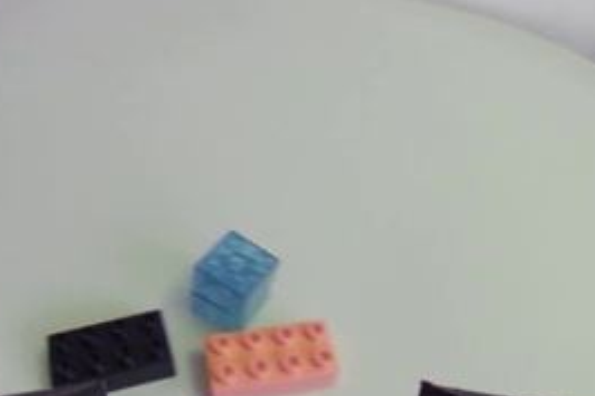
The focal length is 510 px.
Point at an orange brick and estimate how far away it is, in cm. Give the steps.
Pixel: (267, 361)
Edges: (207, 370), (334, 352)
Span in the image = √((334 − 207)² + (370 − 352)²) = 128 px
Real span ≈ 6.2 cm
Distance = focal length × real span / span in the image = 510 × 6.2 / 128 = 24.7 cm
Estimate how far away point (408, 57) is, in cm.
48.9
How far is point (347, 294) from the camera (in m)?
0.296
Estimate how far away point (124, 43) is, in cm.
47.8
